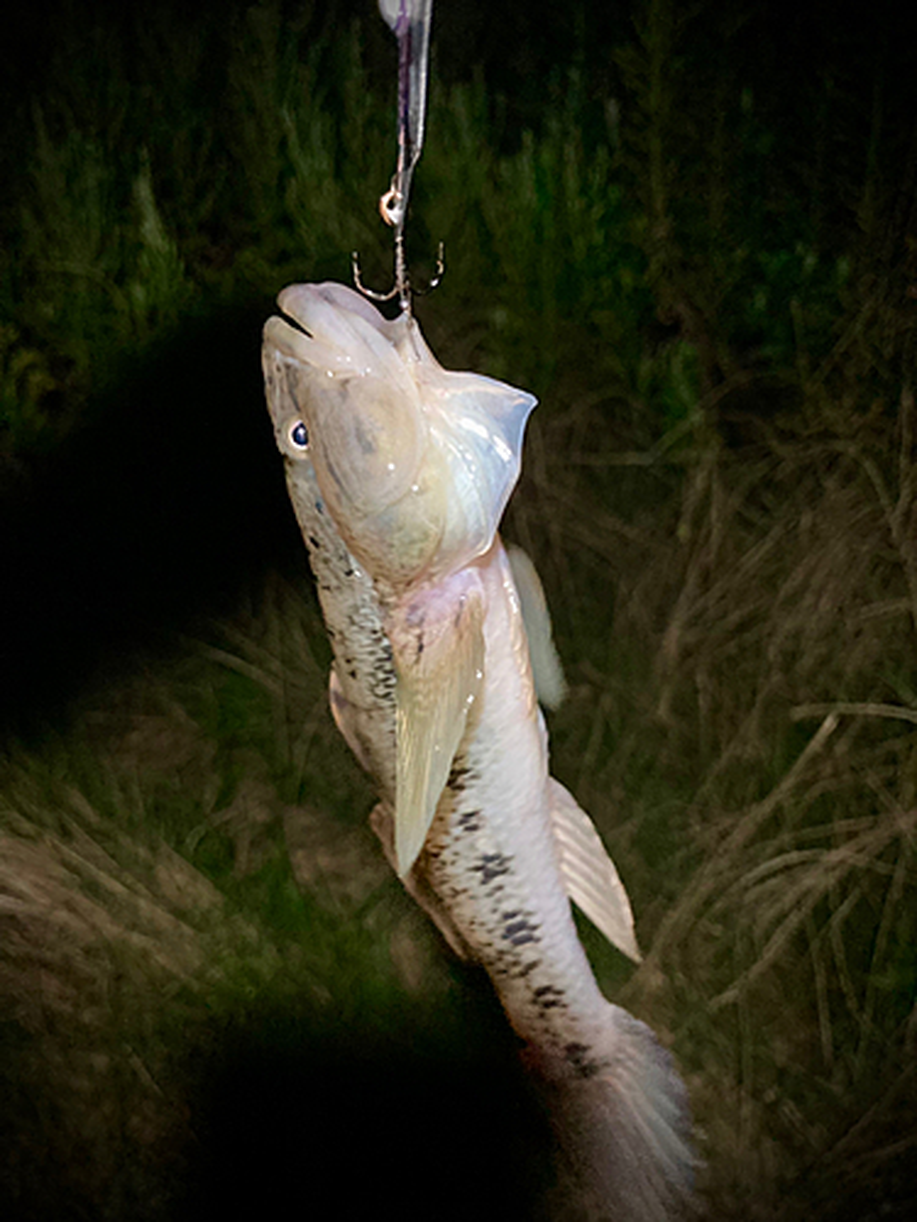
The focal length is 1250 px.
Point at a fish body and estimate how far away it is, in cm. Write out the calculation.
Location: (463, 712)
Edges: (316, 287), (639, 1218)
Span in the image = sqrt((639 - 316)^2 + (1218 - 287)^2) = 985 px
Physical span: about 16.5 cm
Distance = focal length * physical span / span in the image = 1250 * 16.5 / 985 = 20.9 cm
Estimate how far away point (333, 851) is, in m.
0.29
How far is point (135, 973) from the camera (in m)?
0.28
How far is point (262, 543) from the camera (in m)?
0.29
